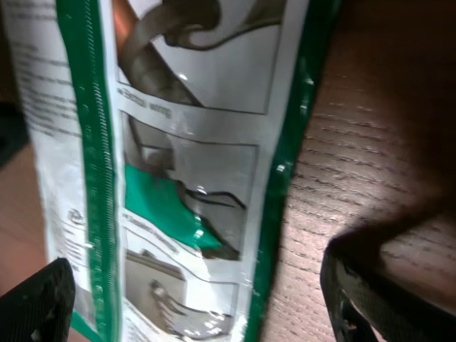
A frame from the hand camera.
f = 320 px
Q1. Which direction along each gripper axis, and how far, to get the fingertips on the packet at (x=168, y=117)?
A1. left: 0.7 cm, then up: 4.3 cm, then forward: 2.9 cm

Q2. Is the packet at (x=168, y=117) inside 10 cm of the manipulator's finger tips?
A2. yes

